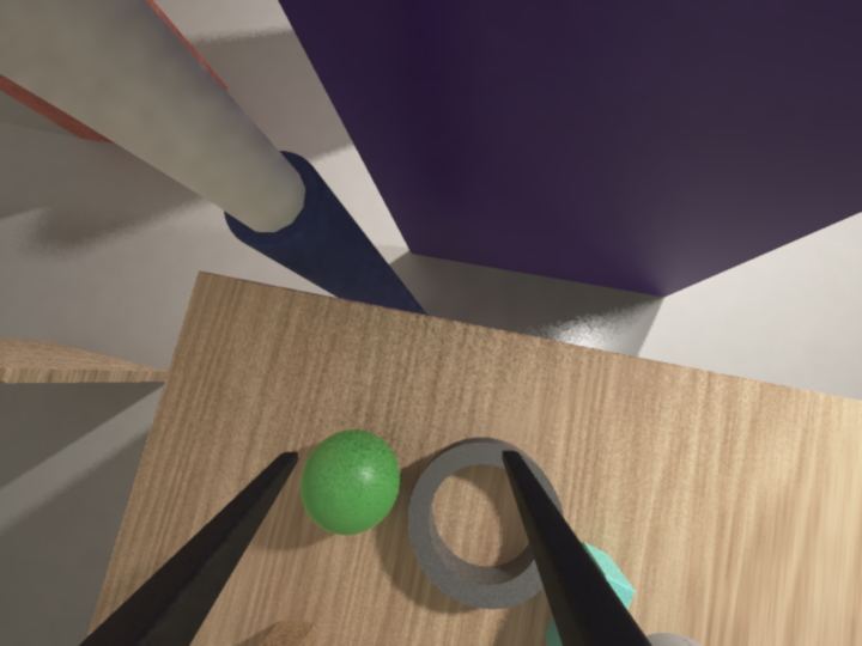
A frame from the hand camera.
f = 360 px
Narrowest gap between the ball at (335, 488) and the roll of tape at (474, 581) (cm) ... 1
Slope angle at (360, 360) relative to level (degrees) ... 0
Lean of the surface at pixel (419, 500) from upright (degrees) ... 90
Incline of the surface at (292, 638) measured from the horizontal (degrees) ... 90
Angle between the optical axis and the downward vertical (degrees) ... 11
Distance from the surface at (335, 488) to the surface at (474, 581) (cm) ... 11
